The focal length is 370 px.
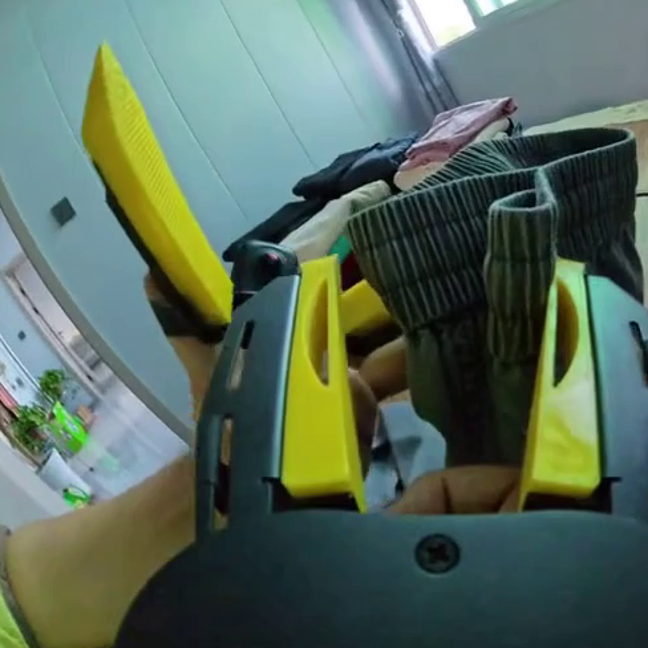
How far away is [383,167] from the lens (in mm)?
1226

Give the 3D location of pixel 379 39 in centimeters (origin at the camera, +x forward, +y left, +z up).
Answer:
(250.3, -29.4, 230.6)

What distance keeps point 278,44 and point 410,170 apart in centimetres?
192.6

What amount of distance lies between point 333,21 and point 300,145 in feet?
3.55

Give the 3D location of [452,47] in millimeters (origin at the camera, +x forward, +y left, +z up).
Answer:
(2233, -841, 2109)

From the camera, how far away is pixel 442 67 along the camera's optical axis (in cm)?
241.6

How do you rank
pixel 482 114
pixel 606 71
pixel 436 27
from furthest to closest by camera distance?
pixel 436 27, pixel 606 71, pixel 482 114

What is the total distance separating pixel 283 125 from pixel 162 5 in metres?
1.19

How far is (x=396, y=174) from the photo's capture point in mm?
1145

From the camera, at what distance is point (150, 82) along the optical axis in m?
1.91

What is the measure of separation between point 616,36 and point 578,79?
0.41 meters

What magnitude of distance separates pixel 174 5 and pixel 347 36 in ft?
4.37

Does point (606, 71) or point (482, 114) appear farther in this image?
point (606, 71)

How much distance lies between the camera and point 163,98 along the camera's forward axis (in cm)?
196.8

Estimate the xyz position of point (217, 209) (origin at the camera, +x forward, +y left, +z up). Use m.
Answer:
(2.240, 0.679, 0.667)

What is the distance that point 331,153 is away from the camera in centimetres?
252.5

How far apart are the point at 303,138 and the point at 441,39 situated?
1.40 meters

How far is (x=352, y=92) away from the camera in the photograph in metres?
2.51

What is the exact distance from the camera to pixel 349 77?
2479 millimetres

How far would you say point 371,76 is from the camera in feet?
8.36

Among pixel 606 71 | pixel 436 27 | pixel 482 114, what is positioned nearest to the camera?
pixel 482 114

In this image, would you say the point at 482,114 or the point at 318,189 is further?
the point at 318,189
